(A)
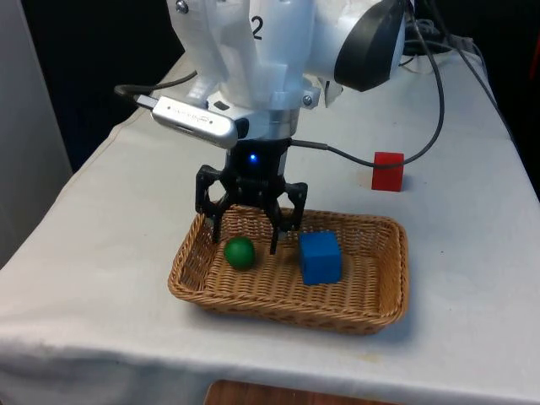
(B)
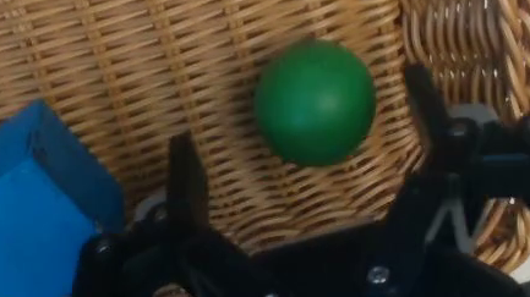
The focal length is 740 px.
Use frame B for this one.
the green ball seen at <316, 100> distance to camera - 25.3 centimeters
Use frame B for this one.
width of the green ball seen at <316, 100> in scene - 4.3 centimeters
